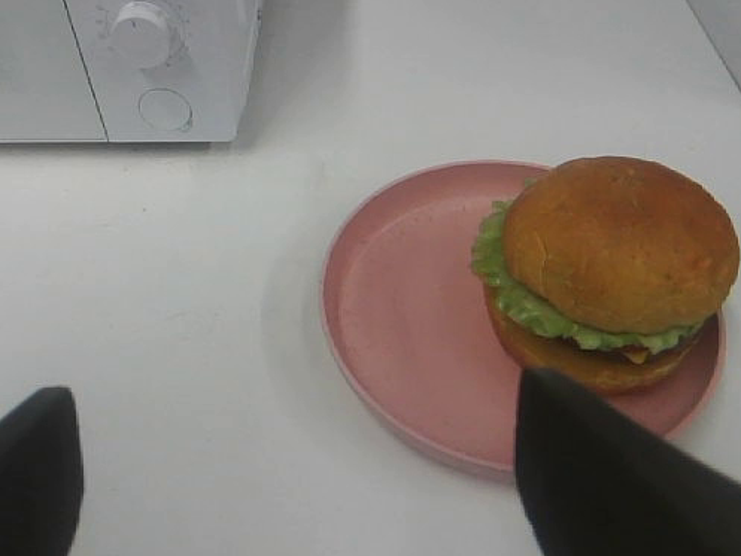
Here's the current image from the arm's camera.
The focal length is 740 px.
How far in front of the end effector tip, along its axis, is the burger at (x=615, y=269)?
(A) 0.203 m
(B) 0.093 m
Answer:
A
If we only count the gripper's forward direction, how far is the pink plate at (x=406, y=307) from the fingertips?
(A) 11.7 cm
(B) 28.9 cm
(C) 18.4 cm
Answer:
B
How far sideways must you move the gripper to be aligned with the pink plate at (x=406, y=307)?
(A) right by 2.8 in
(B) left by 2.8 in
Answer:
A
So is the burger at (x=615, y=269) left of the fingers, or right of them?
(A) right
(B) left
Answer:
A
